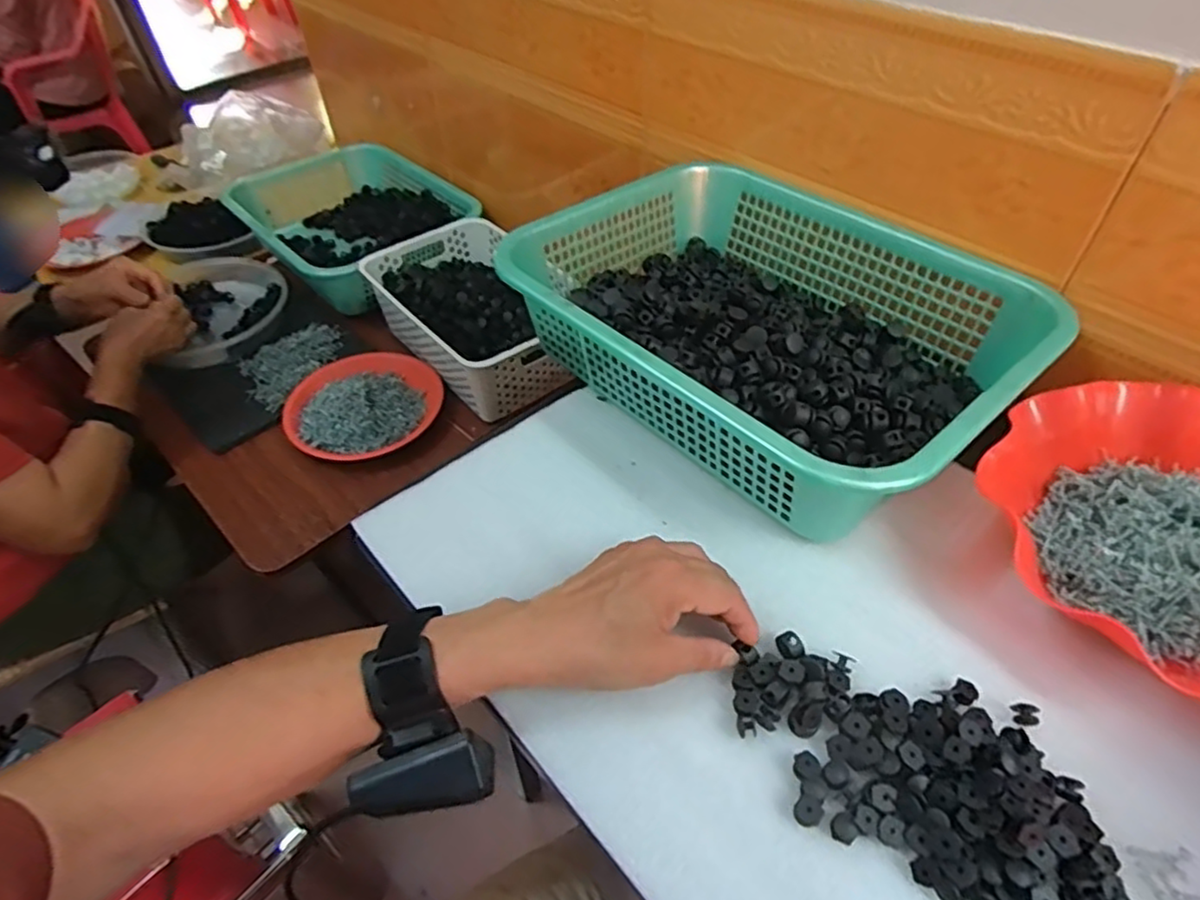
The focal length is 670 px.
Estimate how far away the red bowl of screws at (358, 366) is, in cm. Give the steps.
Opposite edges: (282, 430), (443, 381)
True span ≈ 21.4 cm
Span in pixels = sqrt((443 - 282)^2 + (430 - 381)^2) = 168 px
Distance = focal length * true span / span in pixels = 670 * 21.4 / 168 = 85.3 cm
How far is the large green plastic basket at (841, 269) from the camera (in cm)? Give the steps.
Opposite edges: (567, 207), (944, 470)
True span ≈ 38.0 cm
Span in pixels = sqrt((944 - 567)^2 + (470 - 207)^2) = 460 px
Distance = focal length * true span / span in pixels = 670 * 38.0 / 460 = 55.3 cm
